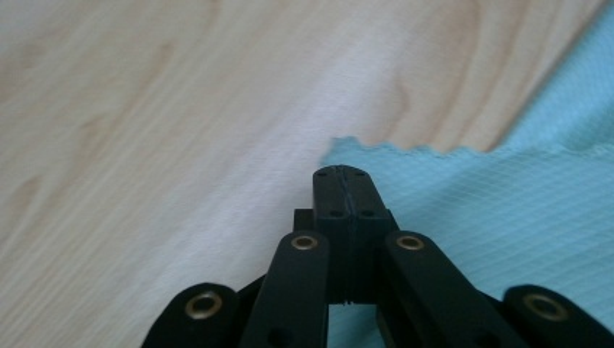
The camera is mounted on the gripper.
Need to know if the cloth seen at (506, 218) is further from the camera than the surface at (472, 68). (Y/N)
N.

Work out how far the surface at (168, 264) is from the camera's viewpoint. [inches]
4.7 in.

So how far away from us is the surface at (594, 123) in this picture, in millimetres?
113 mm.

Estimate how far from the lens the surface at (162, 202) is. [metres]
0.128 m.

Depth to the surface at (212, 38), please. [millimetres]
148 mm.

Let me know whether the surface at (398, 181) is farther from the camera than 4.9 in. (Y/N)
N.

